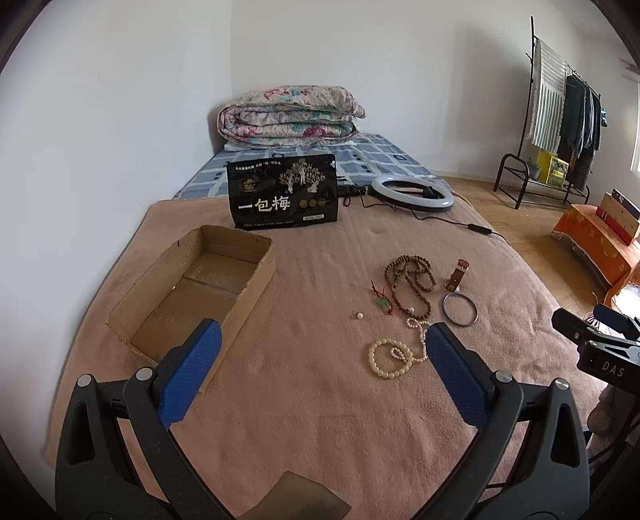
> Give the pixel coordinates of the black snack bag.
<283, 192>
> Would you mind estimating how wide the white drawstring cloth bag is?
not visible
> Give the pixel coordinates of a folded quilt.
<288, 116>
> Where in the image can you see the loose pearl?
<359, 315>
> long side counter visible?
no
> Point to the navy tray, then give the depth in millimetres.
not found
